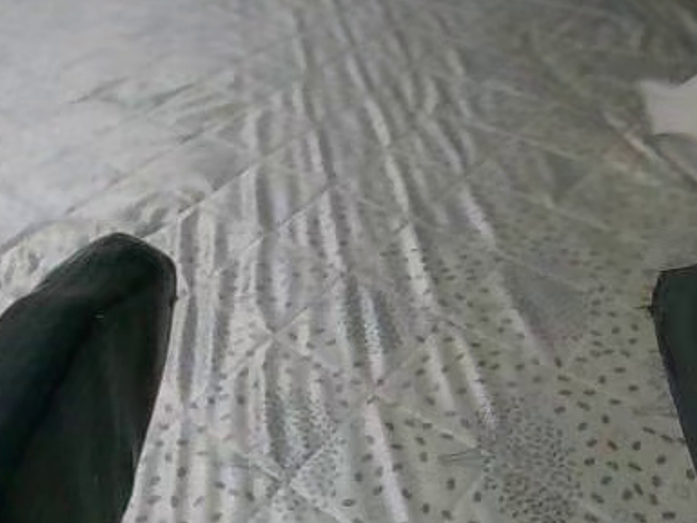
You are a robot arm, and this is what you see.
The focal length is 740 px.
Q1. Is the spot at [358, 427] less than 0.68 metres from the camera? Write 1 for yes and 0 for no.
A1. 1

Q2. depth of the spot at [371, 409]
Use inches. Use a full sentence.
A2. The estimated depth of the spot at [371, 409] from the camera is 21.4 inches.

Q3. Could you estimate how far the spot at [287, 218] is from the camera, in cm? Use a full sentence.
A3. Measured from the camera, the spot at [287, 218] is 71.9 centimetres away.

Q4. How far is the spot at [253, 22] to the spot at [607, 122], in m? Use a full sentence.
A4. Measured in 3D, the distance from the spot at [253, 22] to the spot at [607, 122] is 0.526 metres.

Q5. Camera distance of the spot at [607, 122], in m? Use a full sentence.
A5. The distance from the camera to the spot at [607, 122] is 0.827 metres.

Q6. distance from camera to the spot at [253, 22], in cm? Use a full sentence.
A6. In this image, the depth of the spot at [253, 22] is roughly 106.3 centimetres.

